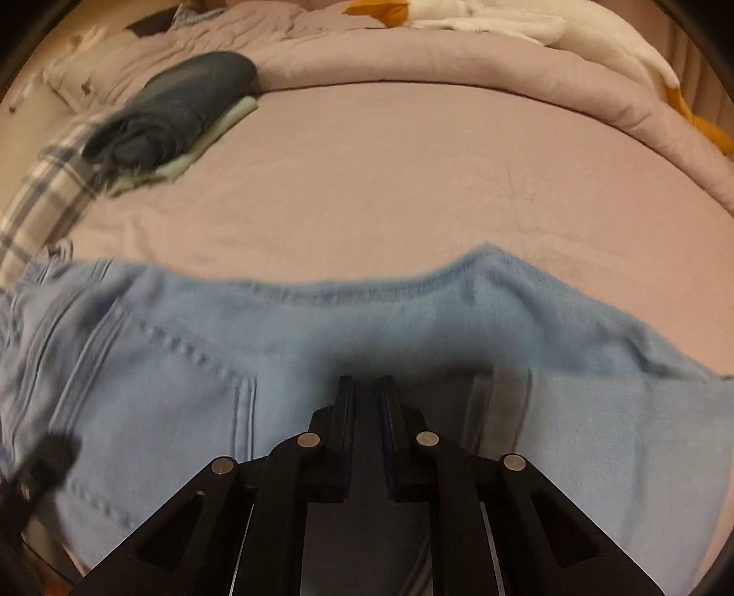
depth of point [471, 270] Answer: approx. 119 mm
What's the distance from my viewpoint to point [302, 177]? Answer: approx. 172 mm
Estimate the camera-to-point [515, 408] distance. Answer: approx. 91 mm
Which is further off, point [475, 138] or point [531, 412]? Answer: point [475, 138]
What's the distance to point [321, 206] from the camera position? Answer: approx. 154 mm
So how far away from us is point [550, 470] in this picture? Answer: approx. 76 mm
